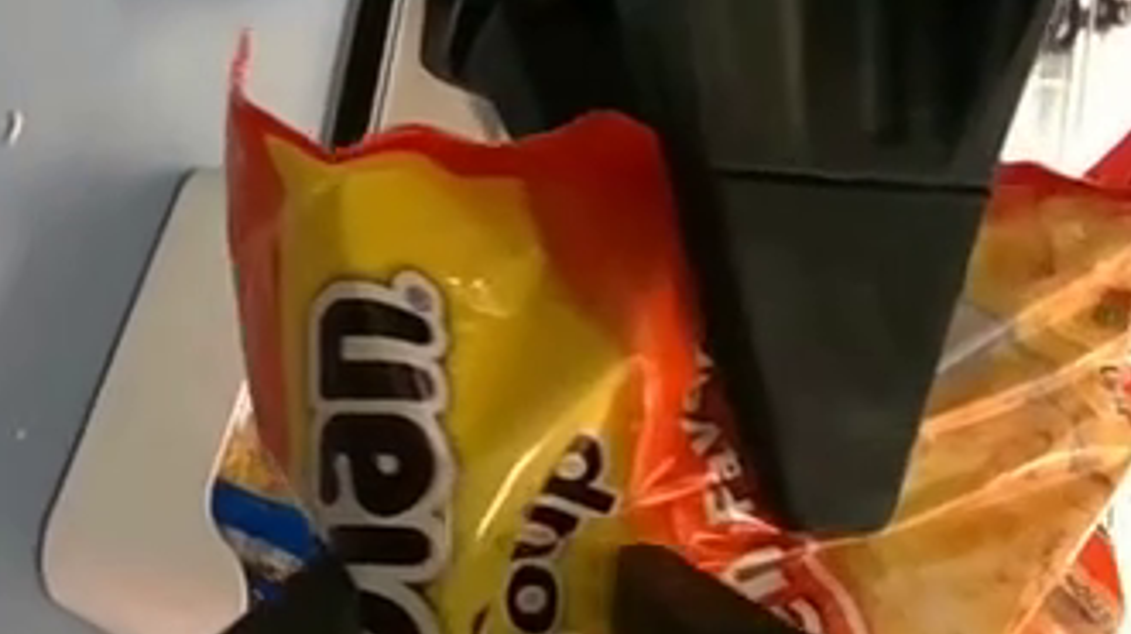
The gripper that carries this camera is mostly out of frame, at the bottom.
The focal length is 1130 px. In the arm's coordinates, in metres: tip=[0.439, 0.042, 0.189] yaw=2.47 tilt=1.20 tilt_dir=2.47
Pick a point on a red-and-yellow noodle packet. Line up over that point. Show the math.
Red-and-yellow noodle packet: at (481, 399)
Where the gripper would land: (517, 610)
Offset right in the picture: about -0.005 m
Offset up in the picture: about 0.023 m
Picture right, in the arm's axes = (cos(yaw), sin(yaw)) = (cos(2.47), sin(2.47)) = (-0.783, 0.622)
Picture up, in the arm's axes = (-sin(yaw), cos(yaw)) = (-0.622, -0.783)
Move = offset right * picture right + offset up * picture up = -0.005 * (-0.783, 0.622) + 0.023 * (-0.622, -0.783) = (-0.010, -0.021) m
Goal = tip + move = (0.439, 0.042) + (-0.010, -0.021) = (0.429, 0.021) m
Distance to move = sqrt((-0.010)^2 + (-0.021)^2) = 0.023 m
Lined up to begin with (within 0.02 m)? 0.023 >= 0.02, so no
